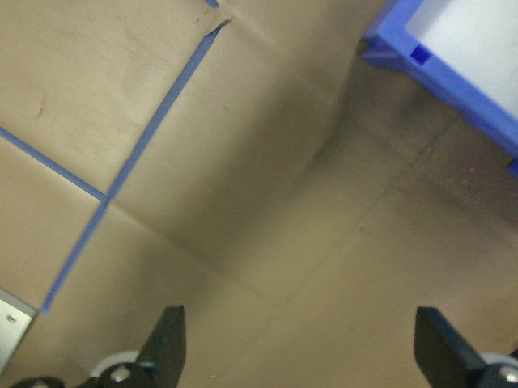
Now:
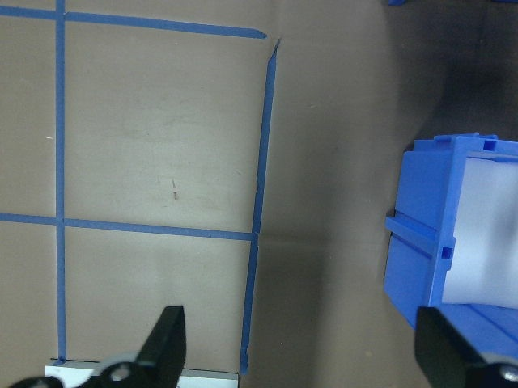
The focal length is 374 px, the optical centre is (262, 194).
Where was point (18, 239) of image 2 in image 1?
out of view
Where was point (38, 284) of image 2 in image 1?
out of view
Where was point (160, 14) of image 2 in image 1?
out of view
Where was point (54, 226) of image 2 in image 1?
out of view
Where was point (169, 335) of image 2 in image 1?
on the gripper
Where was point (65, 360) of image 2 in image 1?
out of view
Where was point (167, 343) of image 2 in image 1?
on the gripper
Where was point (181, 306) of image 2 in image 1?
on the gripper
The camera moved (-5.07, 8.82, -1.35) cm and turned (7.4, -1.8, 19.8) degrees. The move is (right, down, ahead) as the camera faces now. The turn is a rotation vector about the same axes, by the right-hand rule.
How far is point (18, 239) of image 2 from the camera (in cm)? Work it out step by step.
In image 1: out of view, so can't triangulate
Depth by eye ≈ 44.7 cm
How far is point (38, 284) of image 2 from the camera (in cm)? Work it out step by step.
In image 1: out of view, so can't triangulate
Depth by eye ≈ 45.7 cm
